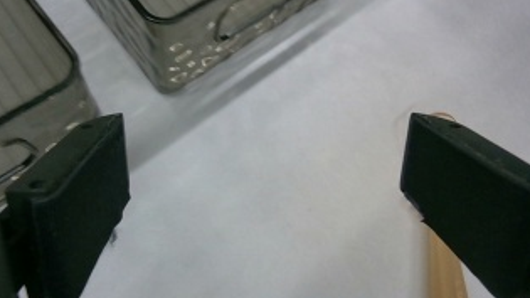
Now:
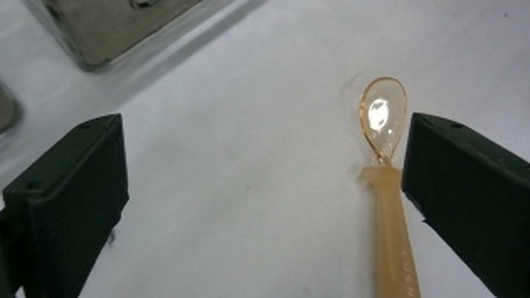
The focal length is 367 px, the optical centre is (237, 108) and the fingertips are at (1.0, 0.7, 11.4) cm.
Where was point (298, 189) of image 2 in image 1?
[354, 213]
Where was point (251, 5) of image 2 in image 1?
[312, 37]
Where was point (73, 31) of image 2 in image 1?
[164, 60]
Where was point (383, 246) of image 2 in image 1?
[436, 274]
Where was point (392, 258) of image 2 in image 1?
[445, 285]
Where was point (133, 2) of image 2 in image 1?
[217, 36]
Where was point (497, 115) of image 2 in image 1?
out of view
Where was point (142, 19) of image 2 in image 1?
[219, 49]
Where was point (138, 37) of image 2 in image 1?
[211, 64]
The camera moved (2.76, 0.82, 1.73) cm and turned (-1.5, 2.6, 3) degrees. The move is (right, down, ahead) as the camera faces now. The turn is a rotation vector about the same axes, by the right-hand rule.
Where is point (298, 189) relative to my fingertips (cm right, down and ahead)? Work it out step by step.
Same point in image 1: (354, 213)
Lens distortion: small
With the camera's turn undone = (354, 213) rotated by (1.5, -2.6, -3) degrees = (340, 196)
Disparity in x = 340 - 298 = 42 px
Pixels from centre = 340 - 237 = 103 px
Depth = (focal length * move right - pixels from centre * move ahead) / disparity = (367 * 2.76 - 103 * 1.73) / 42 = (1012.92 - 178.19) / 42 = 834.73 / 42 = 19.9 cm
Right of the camera = (x - centre x) * depth / focal length = (298 - 237) * 19.9 / 367 = 3.3 cm
Down from the camera = (y - centre y) * depth / focal length = (189 - 108) * 19.9 / 367 = 4.4 cm
Offset = (right, down, depth) - fingertips = (3.3, 4.4, 19.9) - (1.0, 0.7, 11.4) = (2.3, 3.7, 8.5) cm
Between the fingers? no
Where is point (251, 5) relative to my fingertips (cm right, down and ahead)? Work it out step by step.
Same point in image 1: (312, 37)
Lens distortion: small
With the camera's turn undone = (312, 37) rotated by (1.5, -2.6, -3) degrees = (291, 24)
Disparity in x = 291 - 251 = 40 px
Pixels from centre = 291 - 237 = 54 px
Depth = (focal length * move right - pixels from centre * move ahead) / disparity = (367 * 2.76 - 54 * 1.73) / 40 = (1012.92 - 93.42) / 40 = 919.5 / 40 = 23.0 cm
Right of the camera = (x - centre x) * depth / focal length = (251 - 237) * 23.0 / 367 = 0.9 cm
Down from the camera = (y - centre y) * depth / focal length = (5 - 108) * 23.0 / 367 = -6.5 cm
Offset = (right, down, depth) - fingertips = (0.9, -6.5, 23.0) - (1.0, 0.7, 11.4) = (-0.1, -7.2, 11.6) cm
Between the fingers? no
